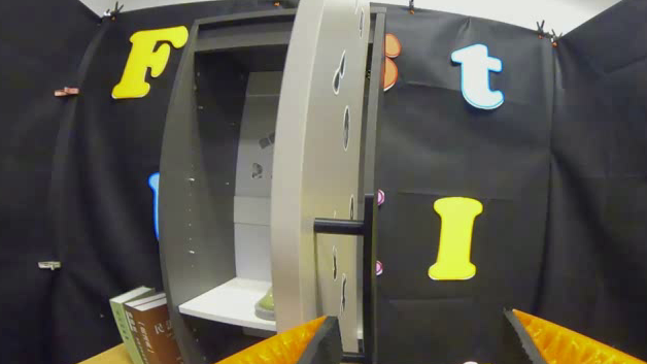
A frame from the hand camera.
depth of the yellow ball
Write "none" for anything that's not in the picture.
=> none
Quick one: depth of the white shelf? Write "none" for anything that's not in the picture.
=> 65.7 cm.
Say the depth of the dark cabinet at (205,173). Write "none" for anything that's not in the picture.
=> 74.2 cm.
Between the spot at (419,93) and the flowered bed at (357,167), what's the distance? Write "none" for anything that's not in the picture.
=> none
